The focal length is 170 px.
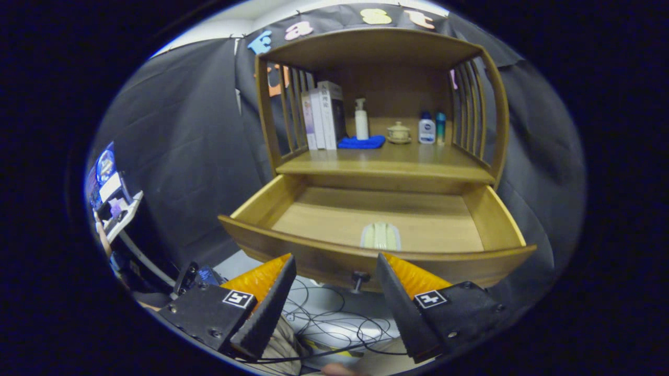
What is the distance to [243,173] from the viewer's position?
1082 millimetres

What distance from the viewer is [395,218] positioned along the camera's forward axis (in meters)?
0.371

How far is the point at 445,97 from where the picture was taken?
435 millimetres

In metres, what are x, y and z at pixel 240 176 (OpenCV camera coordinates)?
(-0.713, -0.116, 1.060)

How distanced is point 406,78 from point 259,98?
20.30 inches

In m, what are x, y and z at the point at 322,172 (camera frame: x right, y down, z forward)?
(-0.039, -0.049, 0.383)

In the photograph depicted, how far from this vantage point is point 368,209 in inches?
16.36

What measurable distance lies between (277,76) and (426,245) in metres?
1.235

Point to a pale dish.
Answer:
(380, 236)

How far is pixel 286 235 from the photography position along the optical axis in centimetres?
20.3

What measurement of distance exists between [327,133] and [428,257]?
0.492m

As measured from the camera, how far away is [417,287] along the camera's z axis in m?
0.082

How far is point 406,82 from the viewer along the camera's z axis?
1.501ft

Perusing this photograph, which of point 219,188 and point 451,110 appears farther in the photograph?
point 219,188

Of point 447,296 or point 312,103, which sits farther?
point 312,103

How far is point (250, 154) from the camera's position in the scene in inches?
42.69

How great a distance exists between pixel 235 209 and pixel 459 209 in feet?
4.325

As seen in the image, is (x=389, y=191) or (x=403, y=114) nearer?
(x=389, y=191)
